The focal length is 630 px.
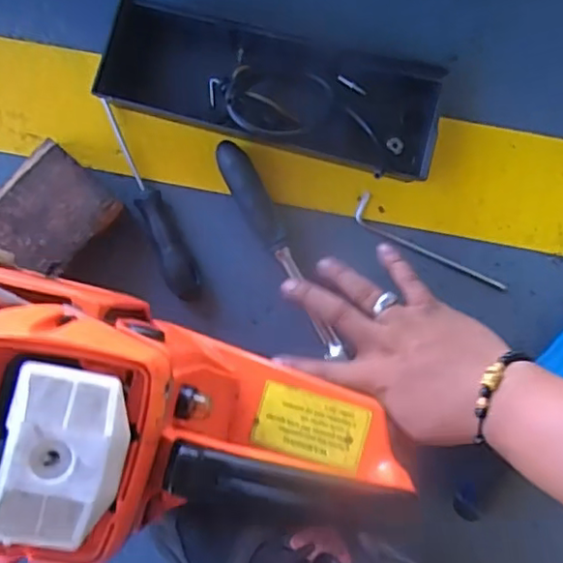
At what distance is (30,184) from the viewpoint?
507 mm

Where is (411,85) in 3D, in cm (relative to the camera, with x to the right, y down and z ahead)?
(11.4, -17.1, 54.6)

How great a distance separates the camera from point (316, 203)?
54.4 cm

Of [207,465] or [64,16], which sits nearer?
[207,465]

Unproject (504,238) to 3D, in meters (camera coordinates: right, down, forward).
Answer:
(0.194, -0.038, 0.551)

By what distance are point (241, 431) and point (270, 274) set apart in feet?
0.484

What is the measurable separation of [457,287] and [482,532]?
0.194 m

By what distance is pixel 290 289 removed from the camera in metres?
0.488

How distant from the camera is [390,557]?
45.9cm

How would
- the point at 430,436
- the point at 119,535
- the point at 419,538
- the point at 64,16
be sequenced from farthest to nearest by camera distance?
the point at 64,16 → the point at 419,538 → the point at 430,436 → the point at 119,535

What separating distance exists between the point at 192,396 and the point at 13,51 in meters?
0.369

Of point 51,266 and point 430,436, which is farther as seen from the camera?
point 51,266

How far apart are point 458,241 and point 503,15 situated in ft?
0.690

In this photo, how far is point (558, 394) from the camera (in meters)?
0.378

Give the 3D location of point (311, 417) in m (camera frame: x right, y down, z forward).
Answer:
(0.021, 0.094, 0.447)

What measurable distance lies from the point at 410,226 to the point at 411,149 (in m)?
0.069

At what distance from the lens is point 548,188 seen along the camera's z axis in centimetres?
55.0

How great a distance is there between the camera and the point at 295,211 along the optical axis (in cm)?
54.2

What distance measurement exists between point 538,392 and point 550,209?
0.222 meters

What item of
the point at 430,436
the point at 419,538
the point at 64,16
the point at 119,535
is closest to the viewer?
the point at 119,535

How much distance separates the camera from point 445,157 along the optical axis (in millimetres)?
546

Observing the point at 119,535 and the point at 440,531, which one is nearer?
the point at 119,535

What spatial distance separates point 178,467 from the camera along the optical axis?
13.63 inches
